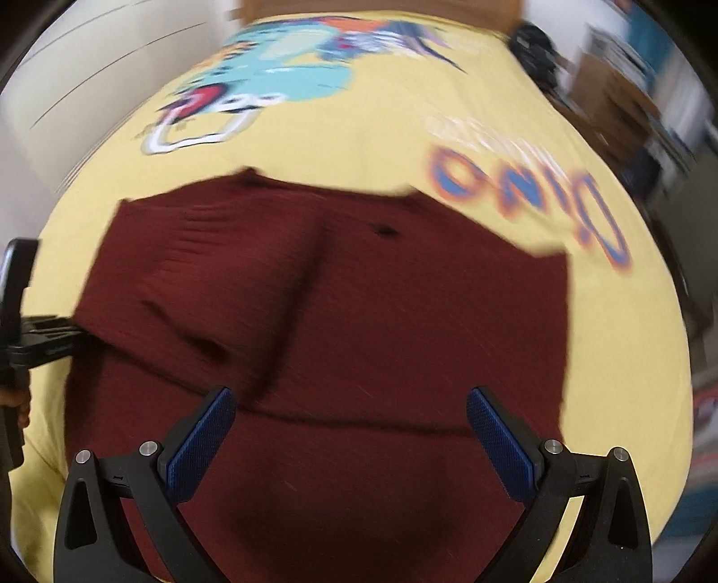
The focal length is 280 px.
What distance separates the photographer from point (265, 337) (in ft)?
0.56

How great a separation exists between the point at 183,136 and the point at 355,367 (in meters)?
0.48

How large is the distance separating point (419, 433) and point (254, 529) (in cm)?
13.8

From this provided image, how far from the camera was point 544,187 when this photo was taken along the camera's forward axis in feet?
0.99

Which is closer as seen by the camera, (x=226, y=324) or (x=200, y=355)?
(x=226, y=324)

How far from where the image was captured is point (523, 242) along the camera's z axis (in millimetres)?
252

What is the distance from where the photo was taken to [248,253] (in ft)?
0.61

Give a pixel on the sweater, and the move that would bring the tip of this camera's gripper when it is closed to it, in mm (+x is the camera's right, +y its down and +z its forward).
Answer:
(359, 314), offset (3, -31, 71)

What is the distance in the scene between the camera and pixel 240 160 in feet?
0.99

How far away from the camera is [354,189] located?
27.2 centimetres

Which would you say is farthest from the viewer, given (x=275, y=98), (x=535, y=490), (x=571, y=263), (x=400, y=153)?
(x=275, y=98)

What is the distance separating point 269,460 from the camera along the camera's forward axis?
0.16 m

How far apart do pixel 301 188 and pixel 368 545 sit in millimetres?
316

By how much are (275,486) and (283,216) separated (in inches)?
7.82

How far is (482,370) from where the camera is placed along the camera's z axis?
182mm

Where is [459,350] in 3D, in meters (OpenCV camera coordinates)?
(0.076, 0.032, 0.188)

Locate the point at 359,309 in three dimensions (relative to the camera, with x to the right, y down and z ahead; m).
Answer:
(0.004, 0.002, 0.201)

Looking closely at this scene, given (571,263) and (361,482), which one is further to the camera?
(571,263)
